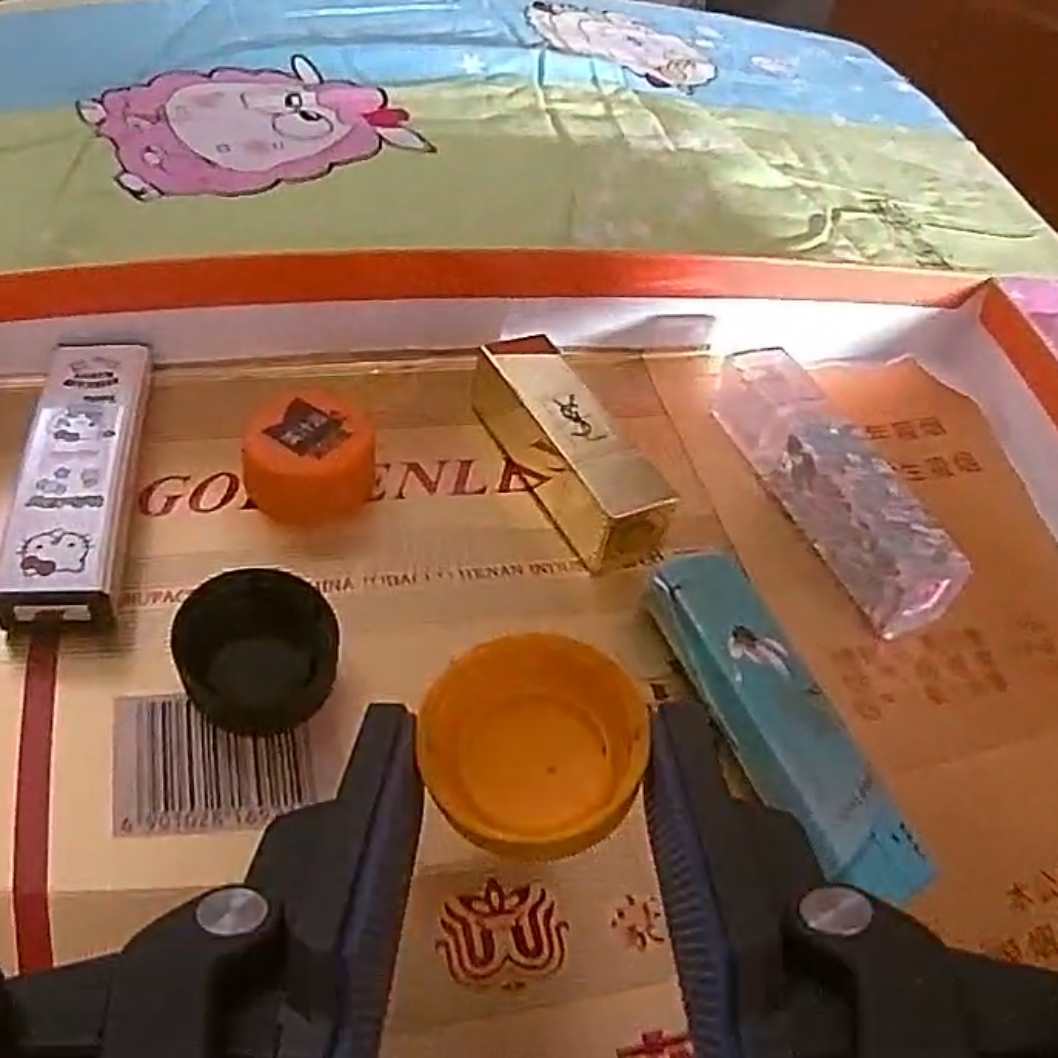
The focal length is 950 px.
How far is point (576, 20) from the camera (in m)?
0.44
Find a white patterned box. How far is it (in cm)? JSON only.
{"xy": [74, 485], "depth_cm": 17.7}
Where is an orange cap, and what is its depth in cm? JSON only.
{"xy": [310, 455], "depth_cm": 19.6}
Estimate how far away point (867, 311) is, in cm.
26.0
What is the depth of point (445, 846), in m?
0.15
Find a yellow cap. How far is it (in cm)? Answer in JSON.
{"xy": [536, 763], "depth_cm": 11.9}
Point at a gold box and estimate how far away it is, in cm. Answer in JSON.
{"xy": [575, 451], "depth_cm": 20.1}
